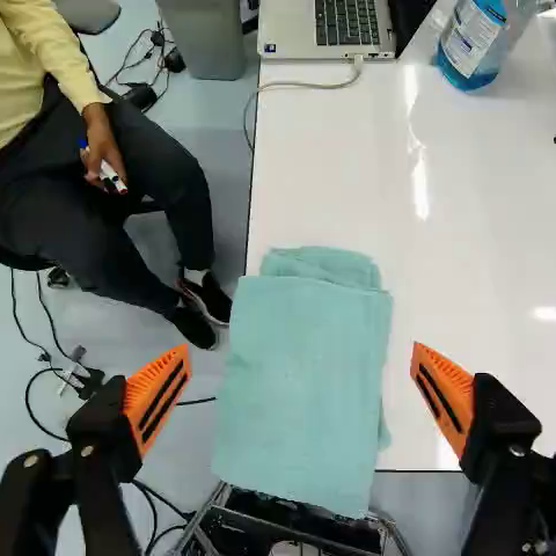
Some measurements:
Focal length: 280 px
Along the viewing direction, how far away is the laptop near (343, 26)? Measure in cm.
about 45.0 cm
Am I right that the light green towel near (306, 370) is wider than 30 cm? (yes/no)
no
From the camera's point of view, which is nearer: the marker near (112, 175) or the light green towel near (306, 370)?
the light green towel
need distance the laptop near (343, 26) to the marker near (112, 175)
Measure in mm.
about 530 mm
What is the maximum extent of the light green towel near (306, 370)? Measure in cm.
about 27.5 cm
